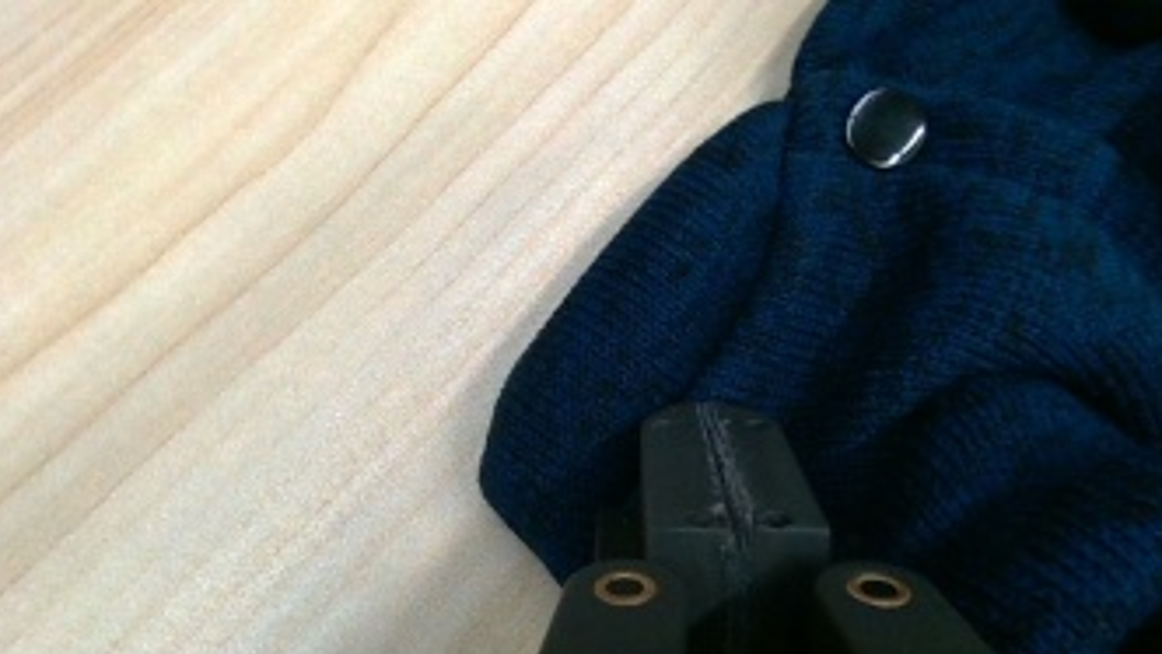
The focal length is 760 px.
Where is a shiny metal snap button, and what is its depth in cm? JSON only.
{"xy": [887, 124], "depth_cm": 11.6}
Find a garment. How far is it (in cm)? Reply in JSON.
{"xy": [1016, 351], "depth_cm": 10.3}
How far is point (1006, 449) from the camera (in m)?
0.098
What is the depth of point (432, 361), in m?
0.123
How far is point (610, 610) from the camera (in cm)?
6.8
